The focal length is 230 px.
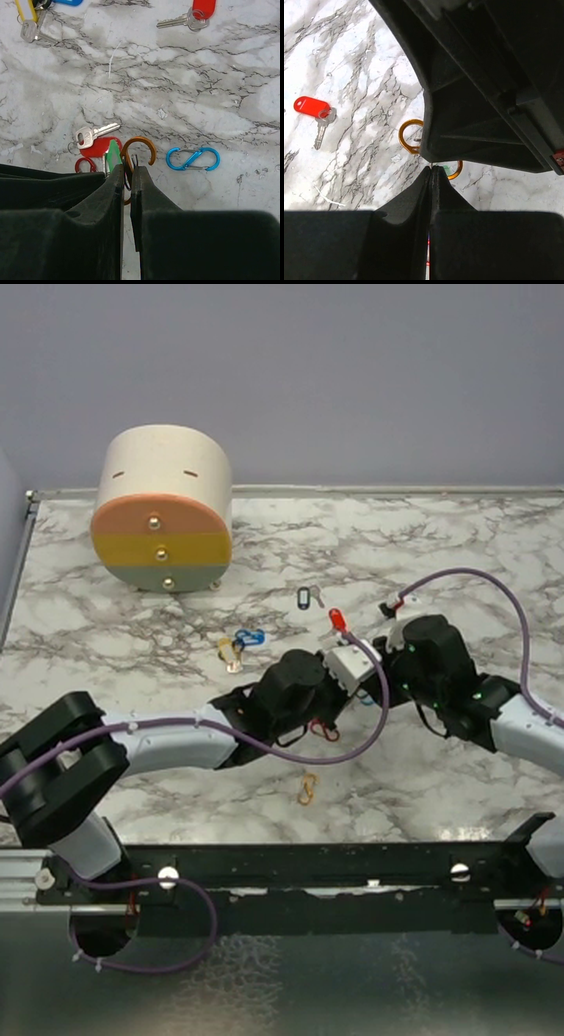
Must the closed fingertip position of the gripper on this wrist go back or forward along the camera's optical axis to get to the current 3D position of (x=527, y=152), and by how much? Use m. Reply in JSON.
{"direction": "back", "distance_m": 0.048}

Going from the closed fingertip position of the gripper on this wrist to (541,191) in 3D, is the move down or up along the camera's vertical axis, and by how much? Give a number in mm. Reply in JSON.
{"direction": "down", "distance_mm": 32}

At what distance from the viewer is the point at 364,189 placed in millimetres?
249

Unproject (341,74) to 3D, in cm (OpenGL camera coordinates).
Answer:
(-10.5, 8.3, -30.1)

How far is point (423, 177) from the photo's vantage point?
0.119m

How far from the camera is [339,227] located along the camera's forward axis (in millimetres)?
33

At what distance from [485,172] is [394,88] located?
14.7 centimetres

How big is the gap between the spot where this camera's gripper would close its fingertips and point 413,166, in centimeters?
10.2

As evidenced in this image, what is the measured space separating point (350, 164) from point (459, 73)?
0.217 metres

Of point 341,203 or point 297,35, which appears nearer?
point 341,203

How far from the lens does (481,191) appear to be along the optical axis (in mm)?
230

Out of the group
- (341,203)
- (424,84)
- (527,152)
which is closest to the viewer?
(424,84)

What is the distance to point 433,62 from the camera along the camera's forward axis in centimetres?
7.1

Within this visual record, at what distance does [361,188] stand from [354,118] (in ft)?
0.273

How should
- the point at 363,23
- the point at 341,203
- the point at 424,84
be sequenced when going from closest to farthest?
the point at 424,84 < the point at 341,203 < the point at 363,23

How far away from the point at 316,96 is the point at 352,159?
0.321 feet

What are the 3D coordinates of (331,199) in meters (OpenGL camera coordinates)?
(-0.097, -0.063, -0.251)

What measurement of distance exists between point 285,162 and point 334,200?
77 millimetres

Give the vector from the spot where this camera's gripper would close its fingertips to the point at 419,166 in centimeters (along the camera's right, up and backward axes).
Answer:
(-1.1, -0.8, -9.9)

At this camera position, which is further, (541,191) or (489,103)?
(541,191)

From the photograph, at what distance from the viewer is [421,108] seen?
27.0 centimetres

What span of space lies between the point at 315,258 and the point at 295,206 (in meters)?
0.261

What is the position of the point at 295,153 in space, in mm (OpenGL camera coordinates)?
(-147, -16, -274)

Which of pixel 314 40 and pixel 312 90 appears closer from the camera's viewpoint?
pixel 312 90

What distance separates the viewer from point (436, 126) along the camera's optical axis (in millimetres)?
116

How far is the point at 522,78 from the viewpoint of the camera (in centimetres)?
6.2

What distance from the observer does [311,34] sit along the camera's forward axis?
0.329 meters
